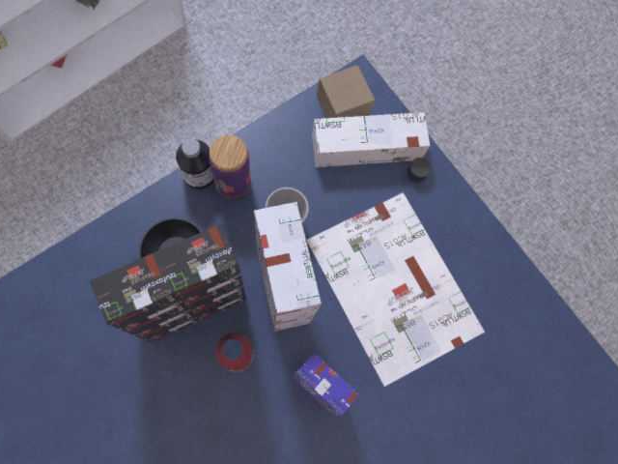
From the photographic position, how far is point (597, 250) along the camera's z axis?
6.441ft

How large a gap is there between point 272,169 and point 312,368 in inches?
16.54

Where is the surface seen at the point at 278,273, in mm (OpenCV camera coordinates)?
(-43, 58, 818)

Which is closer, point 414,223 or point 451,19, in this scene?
point 414,223

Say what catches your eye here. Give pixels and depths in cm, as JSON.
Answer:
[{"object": "jar", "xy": [230, 166], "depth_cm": 95.4}, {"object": "box", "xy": [172, 286], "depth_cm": 74.3}, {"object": "cylinder", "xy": [418, 170], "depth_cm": 110.2}]

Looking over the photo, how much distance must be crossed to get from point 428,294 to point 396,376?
161mm

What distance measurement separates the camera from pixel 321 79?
1.096 m

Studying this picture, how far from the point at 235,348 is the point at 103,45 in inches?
61.10

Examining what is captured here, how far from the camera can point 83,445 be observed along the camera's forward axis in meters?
0.960

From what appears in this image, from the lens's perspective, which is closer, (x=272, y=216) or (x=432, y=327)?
(x=272, y=216)

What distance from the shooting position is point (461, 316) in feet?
3.492

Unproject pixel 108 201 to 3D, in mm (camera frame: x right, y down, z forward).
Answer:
(-661, -100, 1890)

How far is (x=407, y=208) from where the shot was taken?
1.113 m

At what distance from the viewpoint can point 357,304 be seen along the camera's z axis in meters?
1.057

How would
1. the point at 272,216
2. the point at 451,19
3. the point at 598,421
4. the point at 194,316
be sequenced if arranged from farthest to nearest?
the point at 451,19, the point at 598,421, the point at 194,316, the point at 272,216

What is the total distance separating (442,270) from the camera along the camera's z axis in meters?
1.085

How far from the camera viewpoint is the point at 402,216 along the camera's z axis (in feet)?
3.636

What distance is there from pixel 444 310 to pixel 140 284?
572 mm
